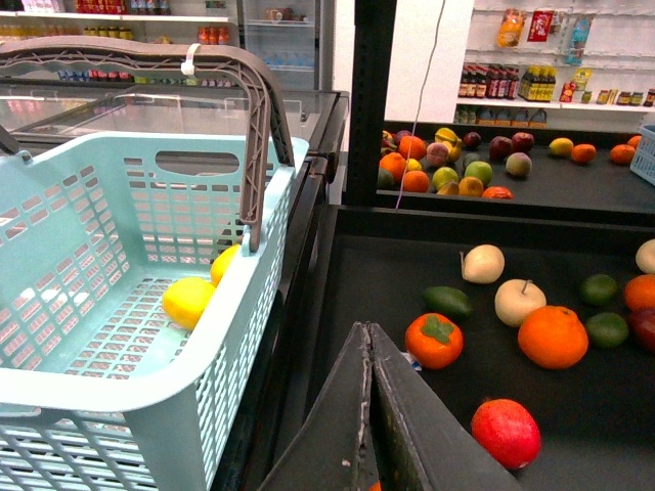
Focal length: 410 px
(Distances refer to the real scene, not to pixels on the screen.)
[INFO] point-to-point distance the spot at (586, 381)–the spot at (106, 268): 70.8cm
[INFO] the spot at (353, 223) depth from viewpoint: 94.9cm
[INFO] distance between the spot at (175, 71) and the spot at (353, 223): 70.3cm
